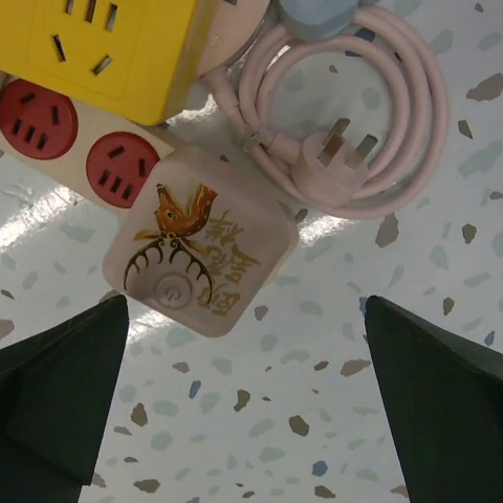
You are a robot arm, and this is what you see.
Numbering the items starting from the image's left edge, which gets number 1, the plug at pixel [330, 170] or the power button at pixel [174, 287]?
the power button
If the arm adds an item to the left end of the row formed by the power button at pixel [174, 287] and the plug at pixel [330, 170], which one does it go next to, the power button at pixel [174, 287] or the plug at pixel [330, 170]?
the power button
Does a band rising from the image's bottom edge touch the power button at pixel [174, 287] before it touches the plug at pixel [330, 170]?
yes
